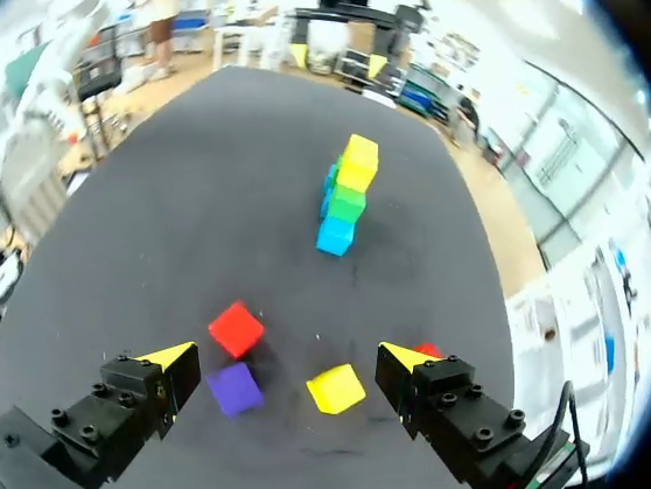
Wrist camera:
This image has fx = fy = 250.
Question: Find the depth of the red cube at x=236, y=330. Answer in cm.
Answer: About 17 centimetres.

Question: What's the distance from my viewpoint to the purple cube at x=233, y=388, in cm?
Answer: The depth is 15 centimetres.

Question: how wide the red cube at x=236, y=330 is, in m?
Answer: 0.04 metres or so.

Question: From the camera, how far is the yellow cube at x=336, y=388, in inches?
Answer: That's 6 inches.

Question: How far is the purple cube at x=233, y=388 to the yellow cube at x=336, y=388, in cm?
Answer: approx 7 centimetres

